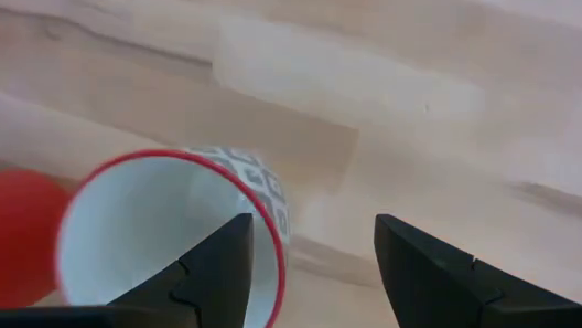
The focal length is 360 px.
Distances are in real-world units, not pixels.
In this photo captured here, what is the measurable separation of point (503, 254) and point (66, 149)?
0.288 m

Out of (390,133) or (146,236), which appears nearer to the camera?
(146,236)

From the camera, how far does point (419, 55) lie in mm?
209

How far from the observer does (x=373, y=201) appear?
8.68 inches

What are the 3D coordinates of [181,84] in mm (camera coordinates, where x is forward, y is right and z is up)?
(225, -69, 50)

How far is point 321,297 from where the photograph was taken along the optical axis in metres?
0.231

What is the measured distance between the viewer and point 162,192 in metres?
0.137

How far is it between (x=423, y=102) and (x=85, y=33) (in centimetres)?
21.6

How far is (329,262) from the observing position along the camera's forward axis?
0.228 meters

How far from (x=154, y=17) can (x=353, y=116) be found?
137mm

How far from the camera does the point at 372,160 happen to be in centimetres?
21.8

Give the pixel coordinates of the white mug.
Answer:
(159,245)

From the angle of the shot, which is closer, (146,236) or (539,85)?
(146,236)

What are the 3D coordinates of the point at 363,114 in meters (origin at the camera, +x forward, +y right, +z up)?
(0.216, 0.043, 0.030)

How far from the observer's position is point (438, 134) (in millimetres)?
212

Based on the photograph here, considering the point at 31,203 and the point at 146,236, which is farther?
the point at 31,203

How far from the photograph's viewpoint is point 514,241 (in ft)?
0.703

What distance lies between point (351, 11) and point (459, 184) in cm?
12.1
